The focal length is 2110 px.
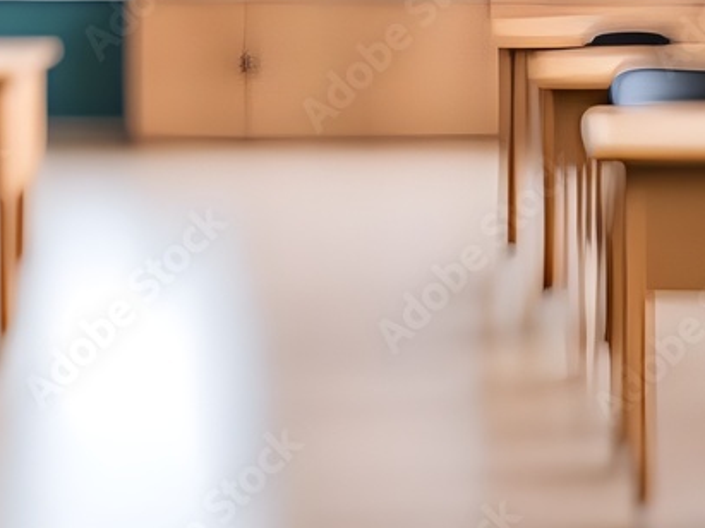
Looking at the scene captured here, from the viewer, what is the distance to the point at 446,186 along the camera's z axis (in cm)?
864

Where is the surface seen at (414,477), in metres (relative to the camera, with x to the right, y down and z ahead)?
(0.11, 0.38, 3.78)

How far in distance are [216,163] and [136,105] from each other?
4.35ft

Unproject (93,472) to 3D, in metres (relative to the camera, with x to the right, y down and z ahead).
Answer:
(-0.47, 0.38, 3.79)

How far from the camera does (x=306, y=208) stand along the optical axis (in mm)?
7871

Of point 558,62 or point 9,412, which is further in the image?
point 558,62

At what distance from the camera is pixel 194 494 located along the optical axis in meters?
3.64

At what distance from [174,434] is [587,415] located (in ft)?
2.78

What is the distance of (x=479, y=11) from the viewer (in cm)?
1087

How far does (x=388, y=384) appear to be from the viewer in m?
4.62

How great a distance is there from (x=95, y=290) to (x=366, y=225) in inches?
65.4

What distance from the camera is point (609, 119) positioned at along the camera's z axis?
3.89 meters

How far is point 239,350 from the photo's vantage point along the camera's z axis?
16.4ft

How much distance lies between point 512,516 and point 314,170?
19.3 feet

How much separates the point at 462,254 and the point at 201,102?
4492 mm

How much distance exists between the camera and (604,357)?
490 cm

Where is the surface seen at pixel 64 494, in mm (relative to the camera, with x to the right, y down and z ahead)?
(-498, 399, 3631)

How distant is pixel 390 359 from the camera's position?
4908mm

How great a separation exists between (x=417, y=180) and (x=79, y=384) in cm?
440

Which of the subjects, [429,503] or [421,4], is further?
[421,4]

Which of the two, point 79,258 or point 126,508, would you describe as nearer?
point 126,508

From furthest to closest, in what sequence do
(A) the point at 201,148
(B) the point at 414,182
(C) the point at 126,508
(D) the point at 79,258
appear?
1. (A) the point at 201,148
2. (B) the point at 414,182
3. (D) the point at 79,258
4. (C) the point at 126,508

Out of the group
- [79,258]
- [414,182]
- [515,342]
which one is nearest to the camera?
[515,342]
